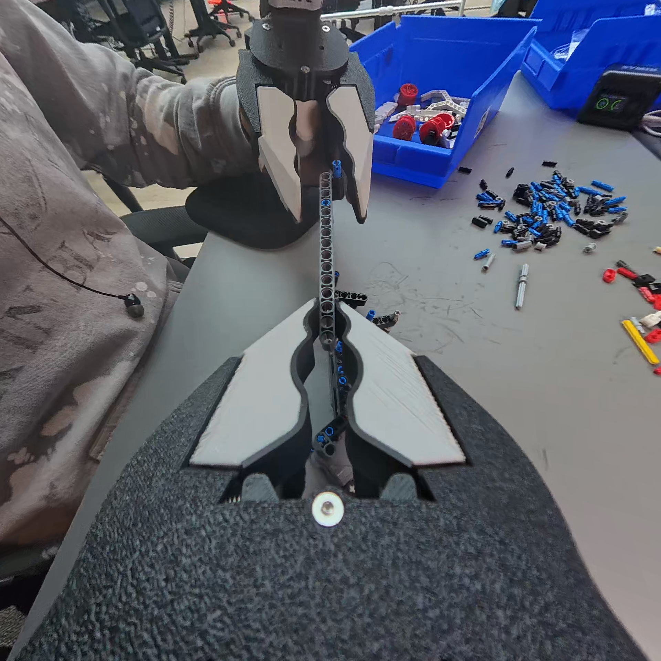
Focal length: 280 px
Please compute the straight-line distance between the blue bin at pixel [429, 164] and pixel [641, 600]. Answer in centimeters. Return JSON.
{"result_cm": 39.4}
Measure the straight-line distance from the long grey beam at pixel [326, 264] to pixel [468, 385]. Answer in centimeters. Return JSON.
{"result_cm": 15.4}
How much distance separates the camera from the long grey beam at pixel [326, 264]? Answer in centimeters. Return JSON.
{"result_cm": 14.8}
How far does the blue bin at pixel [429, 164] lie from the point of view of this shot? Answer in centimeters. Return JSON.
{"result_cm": 33.4}
